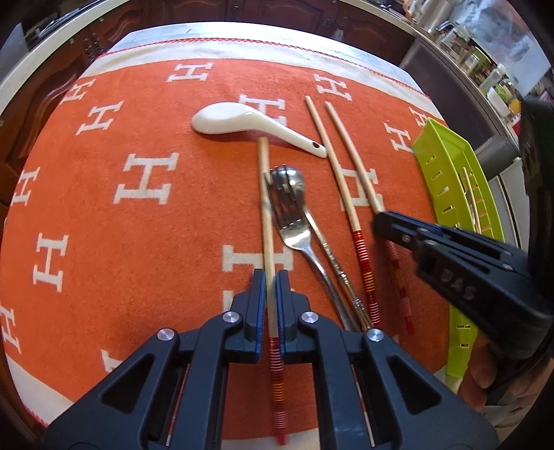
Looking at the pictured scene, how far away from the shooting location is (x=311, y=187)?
161 millimetres

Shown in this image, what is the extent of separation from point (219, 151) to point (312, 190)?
0.08 meters

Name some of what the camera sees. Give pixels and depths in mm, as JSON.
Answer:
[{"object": "fork", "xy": [294, 235], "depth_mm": 142}, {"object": "white ceramic spoon", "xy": [242, 121], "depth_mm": 154}]

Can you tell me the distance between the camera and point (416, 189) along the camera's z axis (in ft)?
0.62

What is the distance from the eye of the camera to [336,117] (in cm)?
19.3

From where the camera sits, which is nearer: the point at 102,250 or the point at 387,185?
the point at 102,250

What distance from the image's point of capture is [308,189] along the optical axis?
16.0 cm

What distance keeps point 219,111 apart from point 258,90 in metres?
0.07

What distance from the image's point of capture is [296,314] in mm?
83

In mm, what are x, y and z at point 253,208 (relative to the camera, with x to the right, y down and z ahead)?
(-12, -6, 146)

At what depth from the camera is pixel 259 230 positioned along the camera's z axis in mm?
141

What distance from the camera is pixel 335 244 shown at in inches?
5.81

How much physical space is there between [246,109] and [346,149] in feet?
0.32

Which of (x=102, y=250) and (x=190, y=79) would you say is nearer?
(x=102, y=250)

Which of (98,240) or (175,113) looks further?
(175,113)

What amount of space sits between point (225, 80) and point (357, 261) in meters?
0.22

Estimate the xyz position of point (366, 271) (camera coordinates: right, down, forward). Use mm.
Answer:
(69, 39, 141)

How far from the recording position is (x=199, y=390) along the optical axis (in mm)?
42
